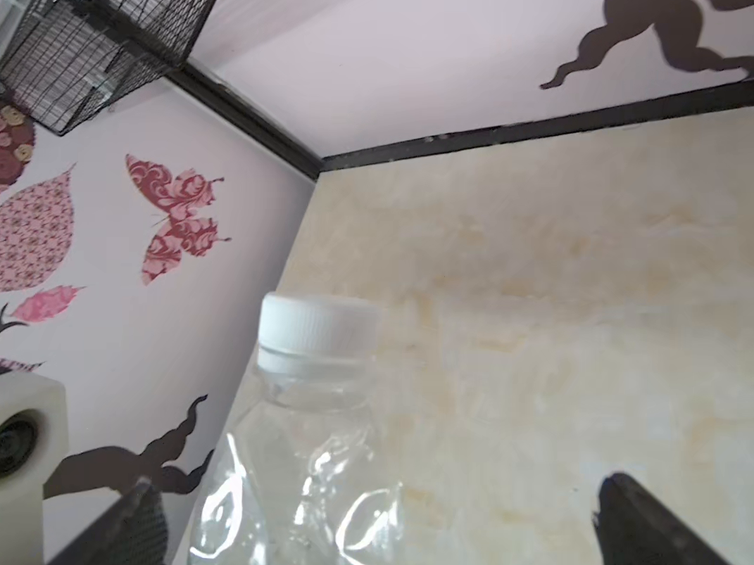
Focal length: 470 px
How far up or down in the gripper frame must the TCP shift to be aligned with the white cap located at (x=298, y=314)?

up: 18 mm

